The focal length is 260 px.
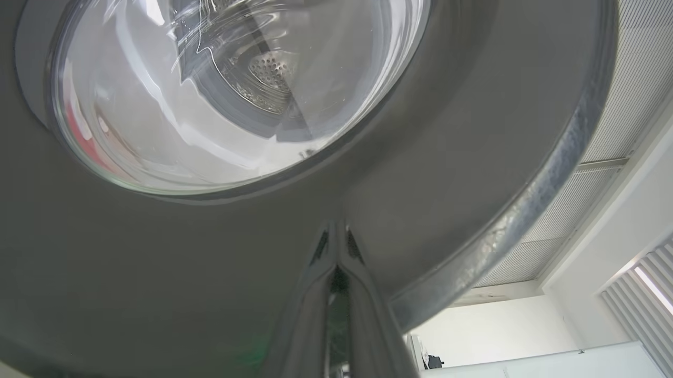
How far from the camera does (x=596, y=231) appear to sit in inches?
74.16
